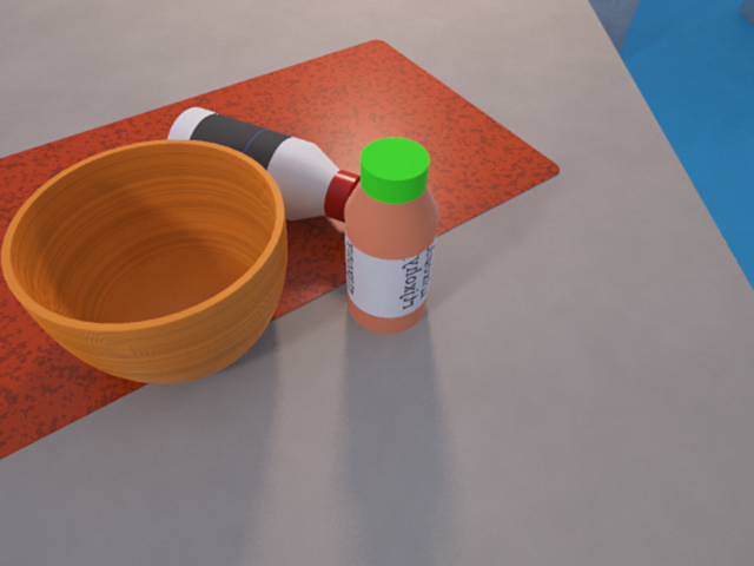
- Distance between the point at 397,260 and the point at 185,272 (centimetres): 13.9 centimetres
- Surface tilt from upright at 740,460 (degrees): 90 degrees
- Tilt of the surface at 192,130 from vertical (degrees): 67 degrees
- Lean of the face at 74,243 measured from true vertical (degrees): 10 degrees
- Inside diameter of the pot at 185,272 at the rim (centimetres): 11.7 centimetres
